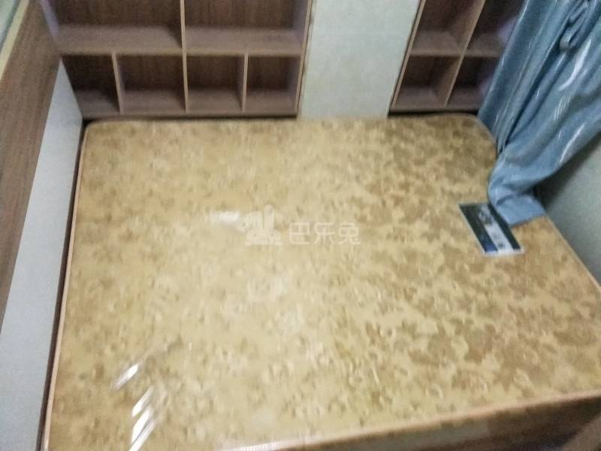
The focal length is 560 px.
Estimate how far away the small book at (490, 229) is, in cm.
214.5
